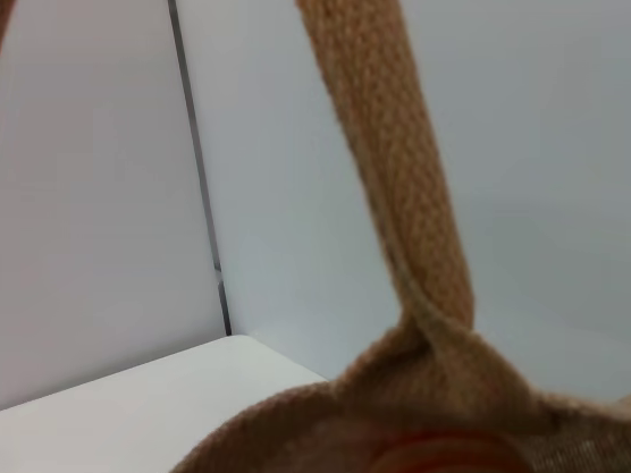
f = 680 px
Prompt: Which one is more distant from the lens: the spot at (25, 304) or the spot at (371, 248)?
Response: the spot at (25, 304)

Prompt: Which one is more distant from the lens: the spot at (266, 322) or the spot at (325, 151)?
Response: the spot at (266, 322)

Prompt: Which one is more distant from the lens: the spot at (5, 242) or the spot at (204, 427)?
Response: the spot at (5, 242)

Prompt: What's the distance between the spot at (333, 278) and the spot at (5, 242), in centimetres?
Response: 36.1 centimetres

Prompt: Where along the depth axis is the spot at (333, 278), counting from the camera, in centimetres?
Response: 64.6 centimetres

